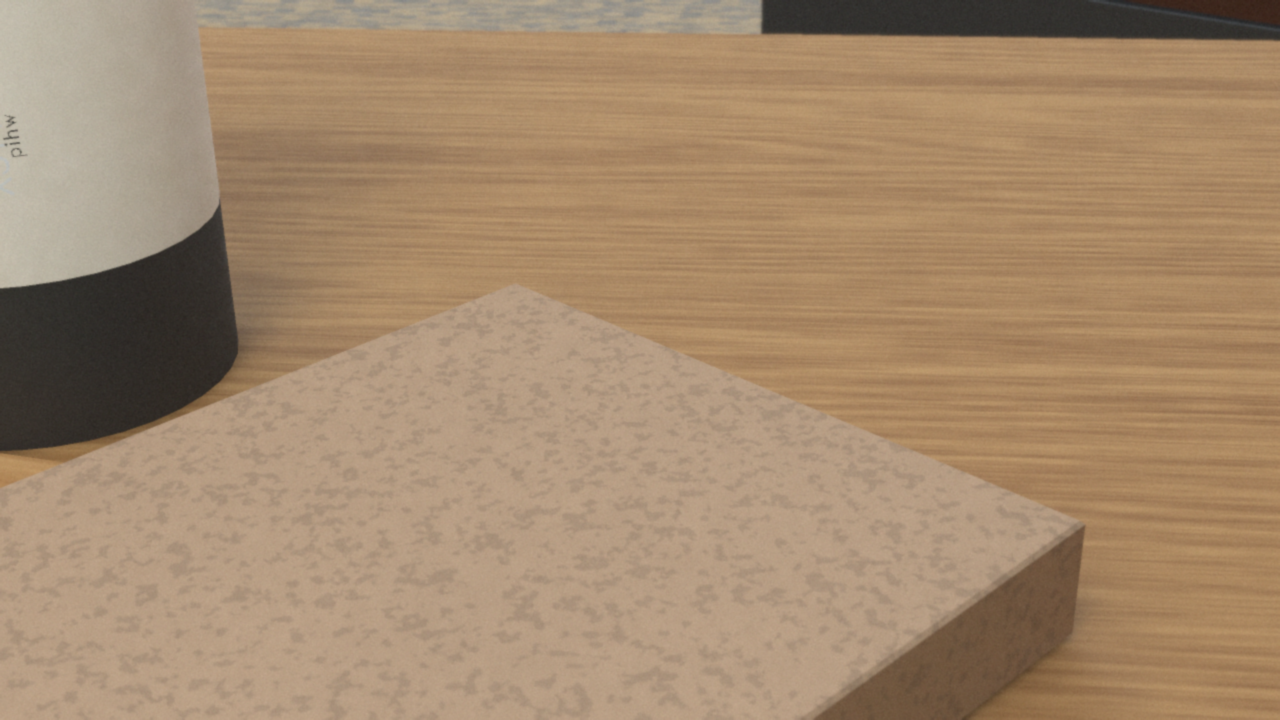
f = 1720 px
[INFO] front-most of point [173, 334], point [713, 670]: point [713, 670]
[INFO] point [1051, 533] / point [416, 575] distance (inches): 4.4
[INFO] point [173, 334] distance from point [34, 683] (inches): 5.5
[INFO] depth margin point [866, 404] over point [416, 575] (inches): 4.3
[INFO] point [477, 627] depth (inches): 11.1
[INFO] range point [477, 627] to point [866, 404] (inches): 5.9
